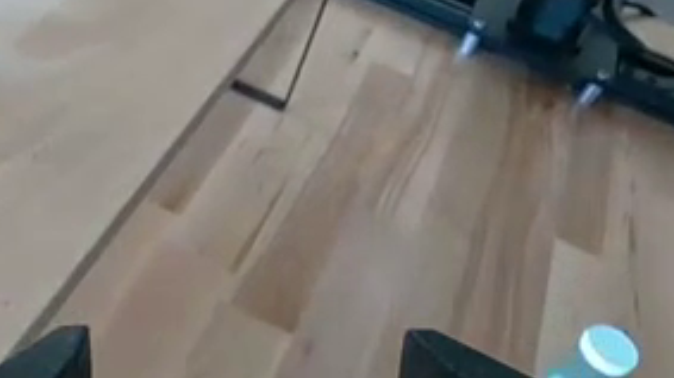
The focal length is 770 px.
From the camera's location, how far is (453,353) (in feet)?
0.329

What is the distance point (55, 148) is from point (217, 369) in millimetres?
174

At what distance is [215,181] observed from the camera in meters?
0.487

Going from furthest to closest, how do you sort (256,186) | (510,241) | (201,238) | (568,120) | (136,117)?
1. (568,120)
2. (510,241)
3. (256,186)
4. (201,238)
5. (136,117)

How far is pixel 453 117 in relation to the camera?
618 mm

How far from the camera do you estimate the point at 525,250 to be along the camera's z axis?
1.752 ft

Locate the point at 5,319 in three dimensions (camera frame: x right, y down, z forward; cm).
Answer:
(-9.4, 3.7, 20.7)

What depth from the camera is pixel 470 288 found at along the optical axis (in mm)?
492

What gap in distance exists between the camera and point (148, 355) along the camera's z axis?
382mm

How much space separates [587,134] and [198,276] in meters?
0.366

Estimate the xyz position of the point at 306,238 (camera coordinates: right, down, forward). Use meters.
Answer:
(-0.020, 0.031, 0.477)

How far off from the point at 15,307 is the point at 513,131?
0.480 meters

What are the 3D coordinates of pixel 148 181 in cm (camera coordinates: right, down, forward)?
(-6.7, -0.3, 27.0)

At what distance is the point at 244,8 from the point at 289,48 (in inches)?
10.19

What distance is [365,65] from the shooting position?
0.633m

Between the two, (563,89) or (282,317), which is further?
(563,89)

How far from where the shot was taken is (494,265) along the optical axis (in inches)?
20.19

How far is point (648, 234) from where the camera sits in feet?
1.930

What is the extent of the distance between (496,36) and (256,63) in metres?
0.218

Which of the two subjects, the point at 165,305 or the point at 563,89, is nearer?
the point at 165,305

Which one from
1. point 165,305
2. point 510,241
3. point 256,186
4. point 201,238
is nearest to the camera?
point 165,305

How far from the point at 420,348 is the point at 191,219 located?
36.6 cm

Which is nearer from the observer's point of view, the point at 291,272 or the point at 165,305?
the point at 165,305
